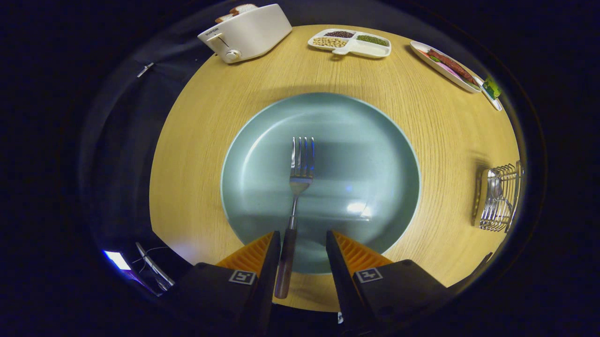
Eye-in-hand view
Question: Tell me the distance from the viewpoint to pixel (372, 69). (Unit: centimetres) Tell me briefly.
Answer: Looks like 17.0 centimeters.

Question: dist pixel (238, 128) to pixel (372, 69)? (Unit: centimetres) Tell me briefly.
Answer: Best guess: 23.9 centimeters.

Question: how far away is pixel (401, 227) from the camera in this shot
(Unit: centimetres) Answer in a sentence.
Answer: The camera is 11.9 centimeters from pixel (401, 227).

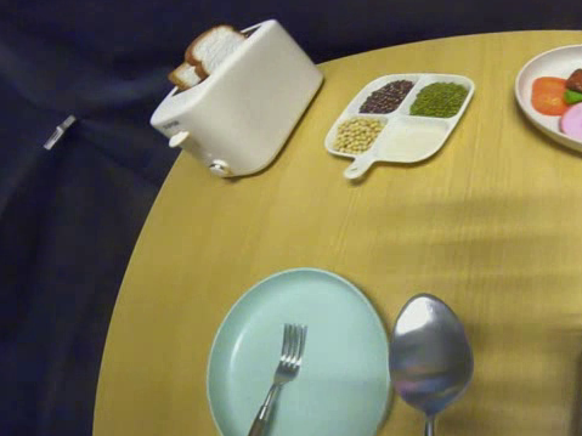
Question: Tell me the distance from the viewpoint to pixel (266, 392). (Unit: centimetres) Tell me briefly.
Answer: Looks like 35.0 centimeters.

Question: dist the metal fork @ (259, 426) to the shiny metal spoon @ (431, 357)? (Unit: centimetres) Tell me briefly.
Answer: Best guess: 24.3 centimeters.

Question: how far away is the cream toaster @ (243, 106) from the camera in this shot
(Unit: centimetres) Answer in a sentence.
Answer: The camera is 49.9 centimeters from the cream toaster @ (243, 106).

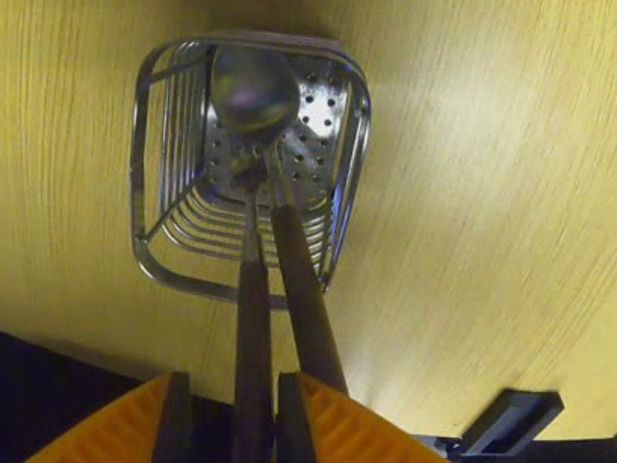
Question: Tell me the distance from the viewpoint to the spoon @ (254, 94). (Unit: centimetres) Tell me briefly.
Answer: Looks like 22.4 centimeters.

Question: dist the spoon @ (254, 94) to the wooden table @ (549, 79)? (Unit: centimetres) Tell me briefly.
Answer: Best guess: 15.3 centimeters.

Question: how far away is the wooden table @ (549, 79) from the camera in this shot
(Unit: centimetres) Answer in a sentence.
Answer: The camera is 22.4 centimeters from the wooden table @ (549, 79).

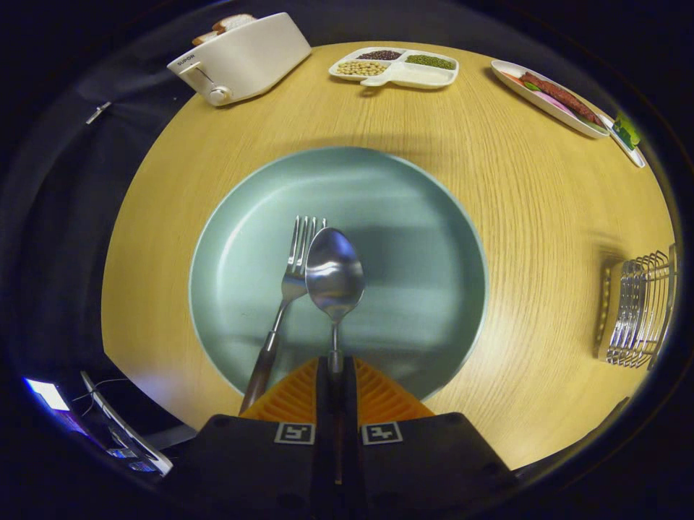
Question: Tell me the distance from the viewpoint to pixel (502, 166). (Unit: centimetres) Tell me briefly.
Answer: Looks like 15.6 centimeters.

Question: dist pixel (213, 290) to pixel (194, 304)? (Unit: centimetres) Tell me briefly.
Answer: Best guess: 2.1 centimeters.

Question: how far away is pixel (436, 347) from the camera in this shot
(Unit: centimetres) Answer in a sentence.
Answer: The camera is 13.3 centimeters from pixel (436, 347).

